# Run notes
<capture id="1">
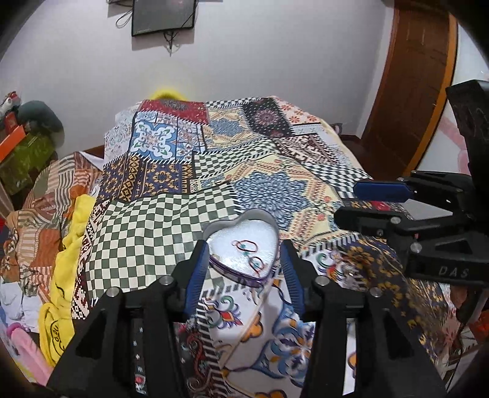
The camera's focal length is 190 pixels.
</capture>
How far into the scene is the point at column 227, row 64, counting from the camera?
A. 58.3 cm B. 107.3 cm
B

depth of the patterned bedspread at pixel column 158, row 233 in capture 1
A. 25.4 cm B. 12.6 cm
A

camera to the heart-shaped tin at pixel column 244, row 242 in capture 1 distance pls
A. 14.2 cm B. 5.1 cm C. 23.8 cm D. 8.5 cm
C

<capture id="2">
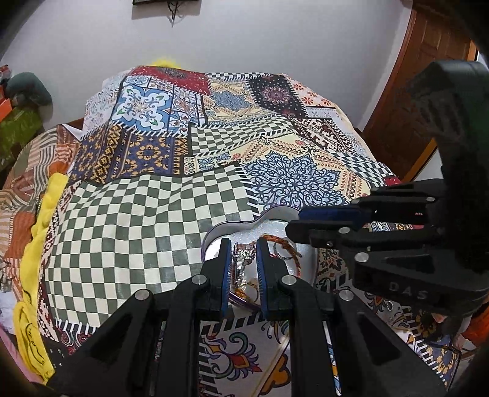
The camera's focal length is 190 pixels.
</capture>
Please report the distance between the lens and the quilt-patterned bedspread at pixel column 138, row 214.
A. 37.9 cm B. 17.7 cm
B

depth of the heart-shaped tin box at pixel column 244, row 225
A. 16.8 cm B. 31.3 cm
A

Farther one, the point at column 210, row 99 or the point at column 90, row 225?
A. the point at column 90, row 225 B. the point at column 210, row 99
B

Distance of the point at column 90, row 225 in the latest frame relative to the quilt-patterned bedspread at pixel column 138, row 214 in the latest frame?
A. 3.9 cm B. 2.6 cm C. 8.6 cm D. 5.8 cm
D

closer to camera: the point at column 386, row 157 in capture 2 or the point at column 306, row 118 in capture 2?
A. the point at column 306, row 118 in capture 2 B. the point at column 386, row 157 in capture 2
A

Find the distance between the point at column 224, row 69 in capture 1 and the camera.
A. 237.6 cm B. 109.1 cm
B

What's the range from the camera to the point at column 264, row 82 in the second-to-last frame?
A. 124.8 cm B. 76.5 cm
A

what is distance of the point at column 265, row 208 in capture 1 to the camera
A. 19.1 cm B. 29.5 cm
B

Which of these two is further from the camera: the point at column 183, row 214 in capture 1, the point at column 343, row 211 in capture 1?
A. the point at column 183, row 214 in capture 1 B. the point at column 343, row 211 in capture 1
A

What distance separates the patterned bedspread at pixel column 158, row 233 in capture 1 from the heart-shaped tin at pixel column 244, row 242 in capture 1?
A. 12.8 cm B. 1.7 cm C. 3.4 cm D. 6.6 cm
A

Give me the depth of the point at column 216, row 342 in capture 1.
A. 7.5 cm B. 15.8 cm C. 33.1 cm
B

